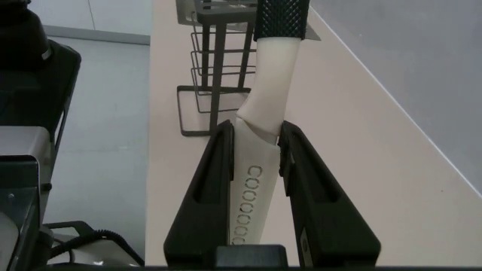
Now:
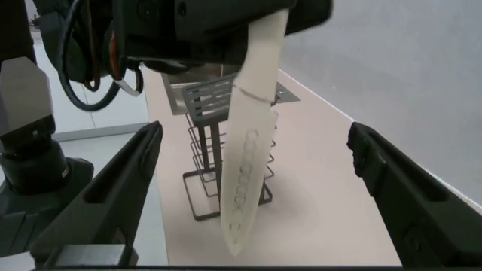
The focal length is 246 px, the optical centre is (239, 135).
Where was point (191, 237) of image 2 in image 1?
[174, 151]
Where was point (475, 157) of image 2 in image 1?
out of view
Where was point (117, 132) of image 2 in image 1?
[116, 39]
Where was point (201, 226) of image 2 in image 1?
[187, 142]
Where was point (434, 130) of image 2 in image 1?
[455, 104]
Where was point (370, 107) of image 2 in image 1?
[394, 65]
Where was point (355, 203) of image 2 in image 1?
[350, 156]
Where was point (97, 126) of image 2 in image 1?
[97, 28]
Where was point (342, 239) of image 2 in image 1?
hidden
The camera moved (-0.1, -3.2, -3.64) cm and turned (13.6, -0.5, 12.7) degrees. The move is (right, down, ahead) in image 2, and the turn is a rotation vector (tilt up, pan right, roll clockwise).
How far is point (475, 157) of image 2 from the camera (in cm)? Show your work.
In image 1: out of view, so can't triangulate
Estimated depth ≈ 48.5 cm
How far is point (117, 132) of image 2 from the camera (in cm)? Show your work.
In image 1: (116, 39)
Lens distortion: small
With the camera's turn undone = (116, 39) rotated by (-13.6, 0.5, -12.7) degrees = (114, 128)
Shift in y = 128 - 132 = -4 px, too small to triangulate
Estimated depth ≈ 182.8 cm
